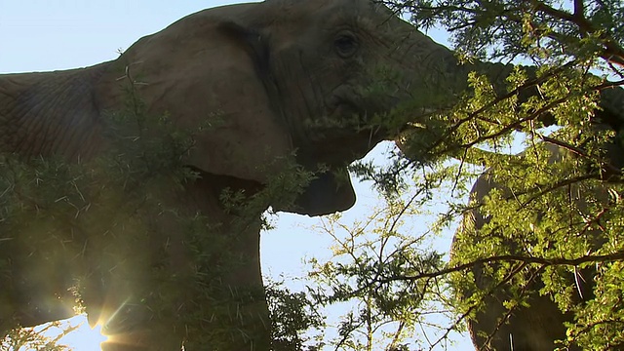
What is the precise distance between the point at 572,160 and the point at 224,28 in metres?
1.57

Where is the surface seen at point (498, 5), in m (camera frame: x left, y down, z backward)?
(-0.66, -0.60, -2.93)

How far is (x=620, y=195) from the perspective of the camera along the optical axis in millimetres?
3457

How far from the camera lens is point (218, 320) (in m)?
2.68

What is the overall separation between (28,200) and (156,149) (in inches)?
16.5

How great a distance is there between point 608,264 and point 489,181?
1.03 meters

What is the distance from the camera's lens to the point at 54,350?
4.38 metres

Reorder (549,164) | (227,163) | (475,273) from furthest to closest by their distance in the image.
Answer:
(475,273) > (549,164) > (227,163)

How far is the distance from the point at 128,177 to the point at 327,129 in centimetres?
96

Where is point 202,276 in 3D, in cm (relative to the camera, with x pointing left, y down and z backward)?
(35, 32, -265)

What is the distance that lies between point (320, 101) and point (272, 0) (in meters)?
0.52

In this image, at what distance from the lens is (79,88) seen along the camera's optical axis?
11.3 feet

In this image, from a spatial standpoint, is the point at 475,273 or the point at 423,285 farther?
the point at 475,273

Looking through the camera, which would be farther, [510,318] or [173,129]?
[510,318]

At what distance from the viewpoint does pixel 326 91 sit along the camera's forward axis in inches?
131

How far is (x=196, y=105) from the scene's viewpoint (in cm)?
318

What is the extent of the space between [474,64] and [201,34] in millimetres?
1117

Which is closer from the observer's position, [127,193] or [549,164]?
[127,193]

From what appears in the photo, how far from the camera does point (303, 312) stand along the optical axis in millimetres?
2863

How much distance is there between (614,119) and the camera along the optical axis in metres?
3.33

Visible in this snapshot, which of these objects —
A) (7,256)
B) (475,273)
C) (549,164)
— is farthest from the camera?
(475,273)

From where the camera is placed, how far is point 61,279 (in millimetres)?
2785

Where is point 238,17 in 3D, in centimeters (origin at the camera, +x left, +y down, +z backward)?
(31, -67, -349)
